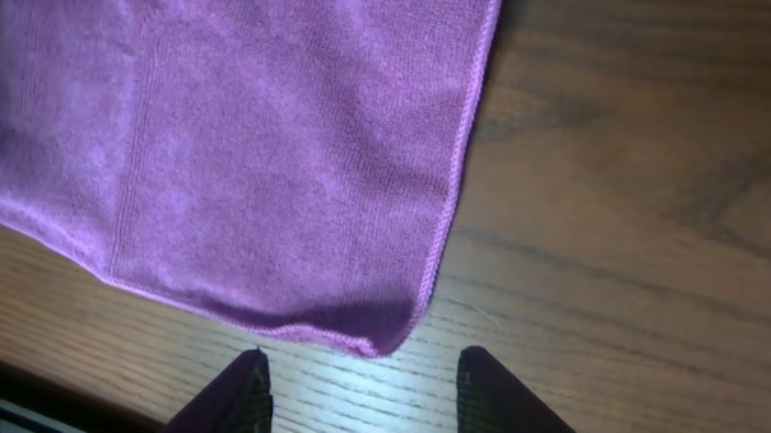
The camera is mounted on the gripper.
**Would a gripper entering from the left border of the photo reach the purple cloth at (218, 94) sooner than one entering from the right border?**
Yes

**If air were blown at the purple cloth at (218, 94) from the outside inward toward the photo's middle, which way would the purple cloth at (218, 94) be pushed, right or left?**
Right

